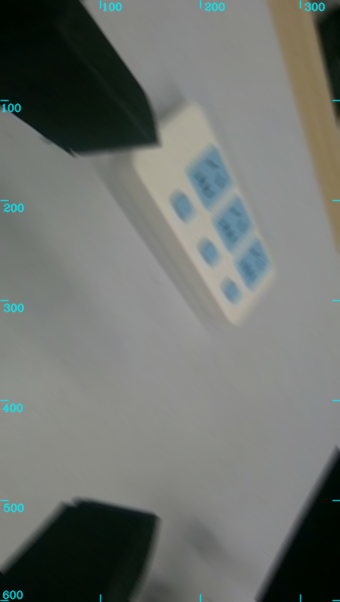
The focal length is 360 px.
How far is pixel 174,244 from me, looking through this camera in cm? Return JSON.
{"answer_cm": 25.9}
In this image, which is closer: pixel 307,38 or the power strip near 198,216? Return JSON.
{"answer": "power strip near 198,216"}
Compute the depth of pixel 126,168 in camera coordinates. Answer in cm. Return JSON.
{"answer_cm": 22.5}
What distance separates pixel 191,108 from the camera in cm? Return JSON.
{"answer_cm": 23.4}
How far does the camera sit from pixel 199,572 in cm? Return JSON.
{"answer_cm": 39.3}
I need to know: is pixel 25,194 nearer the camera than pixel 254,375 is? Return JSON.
{"answer": true}
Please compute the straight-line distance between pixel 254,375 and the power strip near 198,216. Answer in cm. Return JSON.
{"answer_cm": 20.3}
